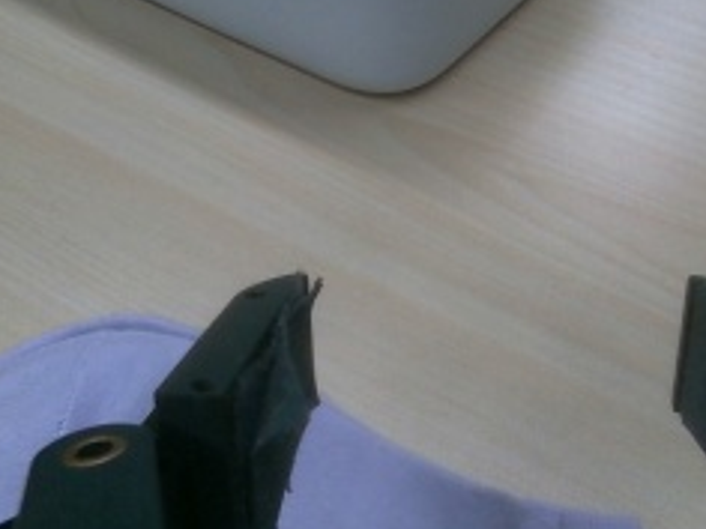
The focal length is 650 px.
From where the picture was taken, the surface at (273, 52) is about 0.25 metres away.
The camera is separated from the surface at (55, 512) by 0.06 metres.
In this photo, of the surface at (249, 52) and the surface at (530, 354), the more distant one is the surface at (249, 52).
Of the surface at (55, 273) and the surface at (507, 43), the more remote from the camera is the surface at (507, 43).
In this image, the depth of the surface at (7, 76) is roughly 0.26 metres.
